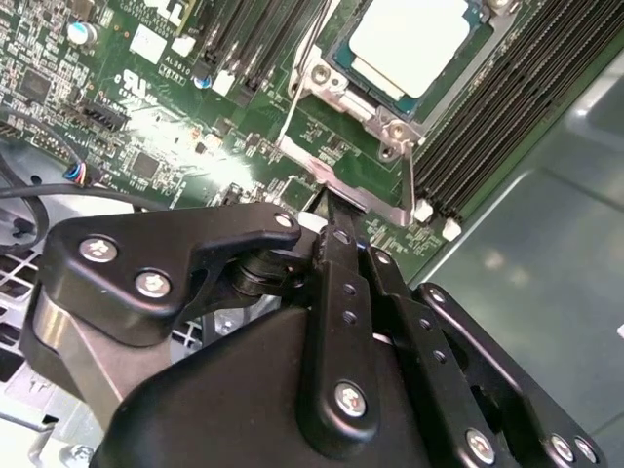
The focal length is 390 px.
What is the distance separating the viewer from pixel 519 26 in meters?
0.177

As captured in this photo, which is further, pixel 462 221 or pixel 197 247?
pixel 462 221

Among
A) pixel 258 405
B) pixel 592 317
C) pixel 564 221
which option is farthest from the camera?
pixel 564 221

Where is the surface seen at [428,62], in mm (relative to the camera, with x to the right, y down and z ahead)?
(54, -77, 176)

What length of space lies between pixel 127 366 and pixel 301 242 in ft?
0.225

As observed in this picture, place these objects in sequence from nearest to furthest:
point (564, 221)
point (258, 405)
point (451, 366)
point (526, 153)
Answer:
point (258, 405)
point (451, 366)
point (564, 221)
point (526, 153)

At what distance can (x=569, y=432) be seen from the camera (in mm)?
90

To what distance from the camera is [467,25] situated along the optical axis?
17.2 cm

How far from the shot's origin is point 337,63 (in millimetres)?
178

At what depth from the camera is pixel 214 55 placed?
168 millimetres

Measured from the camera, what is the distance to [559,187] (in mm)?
178

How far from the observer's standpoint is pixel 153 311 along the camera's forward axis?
0.067 meters

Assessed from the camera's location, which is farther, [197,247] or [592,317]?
[592,317]

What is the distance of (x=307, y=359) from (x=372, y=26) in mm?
151

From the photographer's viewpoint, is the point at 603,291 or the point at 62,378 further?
the point at 603,291

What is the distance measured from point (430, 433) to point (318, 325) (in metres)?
0.029

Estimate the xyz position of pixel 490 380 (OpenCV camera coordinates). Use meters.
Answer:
(0.049, 0.040, 0.104)

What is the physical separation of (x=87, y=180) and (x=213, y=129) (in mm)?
66

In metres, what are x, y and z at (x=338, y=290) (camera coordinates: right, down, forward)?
(0.007, 0.014, 0.094)

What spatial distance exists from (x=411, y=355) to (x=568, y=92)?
0.585ft

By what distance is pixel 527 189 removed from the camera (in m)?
0.195

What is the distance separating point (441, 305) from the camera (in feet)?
0.386

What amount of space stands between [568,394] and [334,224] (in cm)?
9.8
